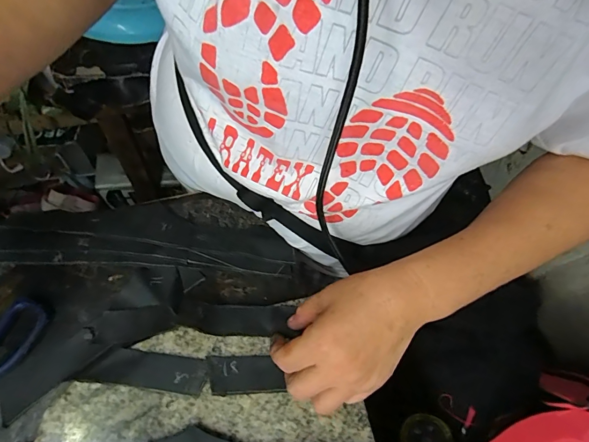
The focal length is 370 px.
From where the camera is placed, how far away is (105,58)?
586 millimetres

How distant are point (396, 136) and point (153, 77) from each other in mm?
261

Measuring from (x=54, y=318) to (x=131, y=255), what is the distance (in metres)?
0.086

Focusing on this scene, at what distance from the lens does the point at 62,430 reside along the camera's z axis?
0.297 metres

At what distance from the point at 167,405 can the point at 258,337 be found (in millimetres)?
91

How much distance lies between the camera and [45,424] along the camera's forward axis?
0.978ft

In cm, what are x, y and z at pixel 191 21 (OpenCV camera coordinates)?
(-6.0, -11.6, 21.7)

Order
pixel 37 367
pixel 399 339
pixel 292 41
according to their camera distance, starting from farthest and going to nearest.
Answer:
pixel 37 367, pixel 399 339, pixel 292 41

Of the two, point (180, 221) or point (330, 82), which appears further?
point (180, 221)

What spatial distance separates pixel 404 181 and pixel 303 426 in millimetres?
215

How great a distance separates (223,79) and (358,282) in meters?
0.171

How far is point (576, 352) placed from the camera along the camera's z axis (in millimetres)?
615

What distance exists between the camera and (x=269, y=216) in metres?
0.348

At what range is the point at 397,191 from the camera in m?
0.277

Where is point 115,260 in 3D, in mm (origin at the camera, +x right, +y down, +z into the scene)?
(-176, 39, 368)

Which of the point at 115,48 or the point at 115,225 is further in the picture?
the point at 115,48

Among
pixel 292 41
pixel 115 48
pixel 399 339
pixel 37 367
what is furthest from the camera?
pixel 115 48

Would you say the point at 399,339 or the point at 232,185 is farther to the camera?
the point at 232,185

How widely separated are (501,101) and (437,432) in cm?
48.8

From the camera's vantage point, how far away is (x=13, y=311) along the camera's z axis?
342 mm

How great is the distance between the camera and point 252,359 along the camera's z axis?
32.8 centimetres

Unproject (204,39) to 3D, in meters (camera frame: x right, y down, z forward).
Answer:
(-0.051, -0.104, 0.215)

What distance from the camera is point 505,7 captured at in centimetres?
17.6
